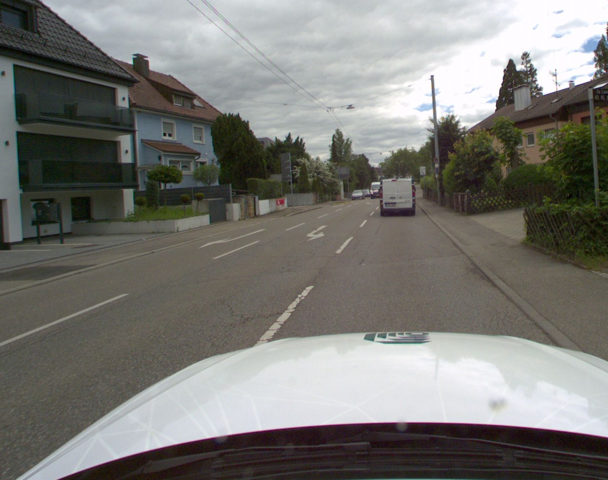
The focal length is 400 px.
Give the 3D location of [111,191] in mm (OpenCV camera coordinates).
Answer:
(-9295, -2542, 22421)

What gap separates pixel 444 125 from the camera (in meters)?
24.6

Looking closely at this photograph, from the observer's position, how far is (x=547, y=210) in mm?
7091

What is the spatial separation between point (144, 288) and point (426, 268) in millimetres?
4827

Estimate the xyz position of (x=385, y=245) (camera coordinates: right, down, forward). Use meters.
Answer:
(2.16, 0.15, 10.29)

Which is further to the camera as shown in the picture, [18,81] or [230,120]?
[230,120]

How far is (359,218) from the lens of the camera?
19.1 metres

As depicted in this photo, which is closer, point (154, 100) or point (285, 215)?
point (285, 215)

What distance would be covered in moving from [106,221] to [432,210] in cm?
1598

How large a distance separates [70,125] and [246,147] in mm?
12655

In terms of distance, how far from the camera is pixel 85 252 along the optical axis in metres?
13.5

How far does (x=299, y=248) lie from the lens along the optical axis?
10.5 meters

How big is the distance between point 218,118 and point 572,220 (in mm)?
28059

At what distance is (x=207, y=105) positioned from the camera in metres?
36.4

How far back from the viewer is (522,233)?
32.8ft

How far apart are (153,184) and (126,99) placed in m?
4.51

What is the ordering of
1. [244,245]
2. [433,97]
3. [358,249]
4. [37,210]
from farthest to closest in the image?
[433,97] → [37,210] → [244,245] → [358,249]

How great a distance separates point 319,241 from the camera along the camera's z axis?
38.2ft

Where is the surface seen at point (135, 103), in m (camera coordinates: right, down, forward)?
(-10.69, -8.96, 28.17)

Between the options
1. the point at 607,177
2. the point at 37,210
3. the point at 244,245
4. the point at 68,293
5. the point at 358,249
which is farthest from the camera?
the point at 37,210

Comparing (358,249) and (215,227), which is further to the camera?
(215,227)

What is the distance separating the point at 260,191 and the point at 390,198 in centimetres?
1063

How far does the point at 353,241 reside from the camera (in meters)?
11.2
